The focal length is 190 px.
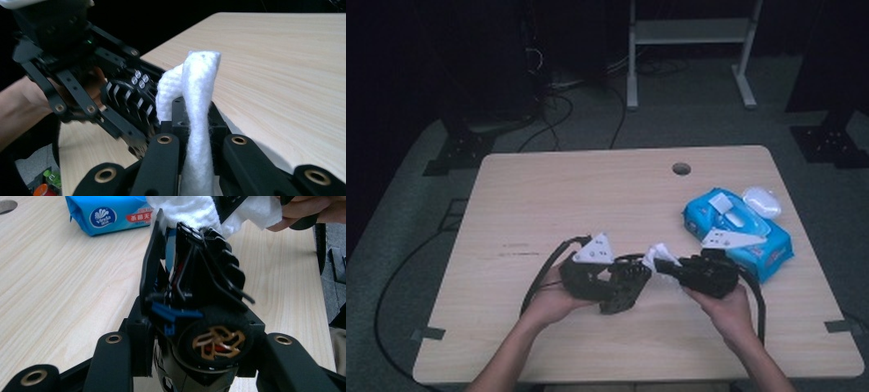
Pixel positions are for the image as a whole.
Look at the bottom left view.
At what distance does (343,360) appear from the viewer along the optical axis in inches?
11.93

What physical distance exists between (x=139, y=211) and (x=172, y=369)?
0.245 meters

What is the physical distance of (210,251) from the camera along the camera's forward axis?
7.6 centimetres

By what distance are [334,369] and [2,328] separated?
1.109 ft

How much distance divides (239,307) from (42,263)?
274 millimetres

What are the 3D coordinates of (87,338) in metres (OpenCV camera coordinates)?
(-0.088, 0.045, 0.194)

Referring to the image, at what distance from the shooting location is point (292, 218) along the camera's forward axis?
0.165 meters

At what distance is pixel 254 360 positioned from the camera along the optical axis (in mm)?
79

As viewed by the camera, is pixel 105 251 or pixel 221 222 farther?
pixel 105 251

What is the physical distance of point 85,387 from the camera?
49 mm

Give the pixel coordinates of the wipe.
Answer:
(189, 207)

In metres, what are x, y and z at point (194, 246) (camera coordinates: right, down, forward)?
(0.008, -0.018, 0.073)

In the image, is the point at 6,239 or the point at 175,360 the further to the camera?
the point at 6,239

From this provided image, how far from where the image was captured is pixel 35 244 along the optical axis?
273mm

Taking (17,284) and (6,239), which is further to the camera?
(6,239)

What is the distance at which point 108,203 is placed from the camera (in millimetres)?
249

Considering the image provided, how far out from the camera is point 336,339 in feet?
1.101

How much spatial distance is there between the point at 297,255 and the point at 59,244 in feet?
1.126
